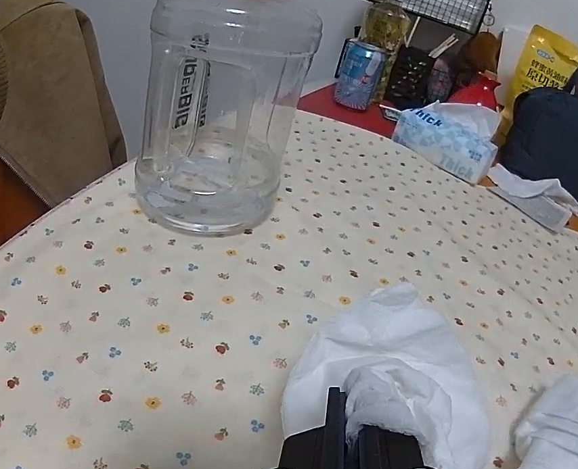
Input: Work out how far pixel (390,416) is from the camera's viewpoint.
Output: Its depth is about 9.2 cm.
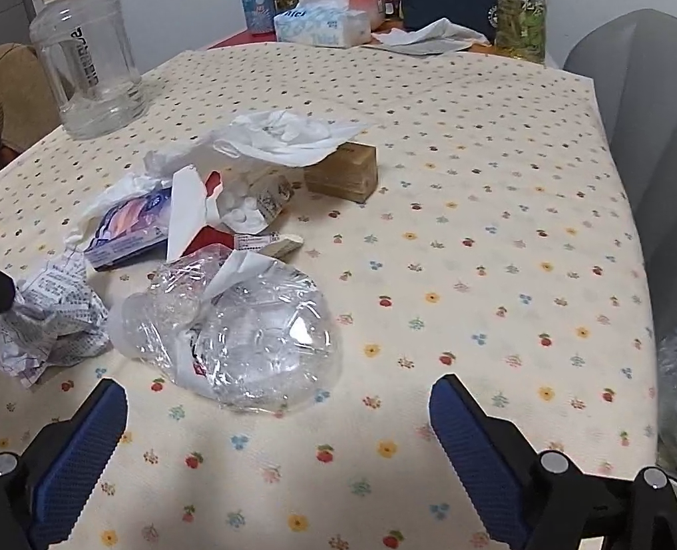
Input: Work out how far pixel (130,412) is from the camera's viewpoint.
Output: Its depth is about 17.0 cm.
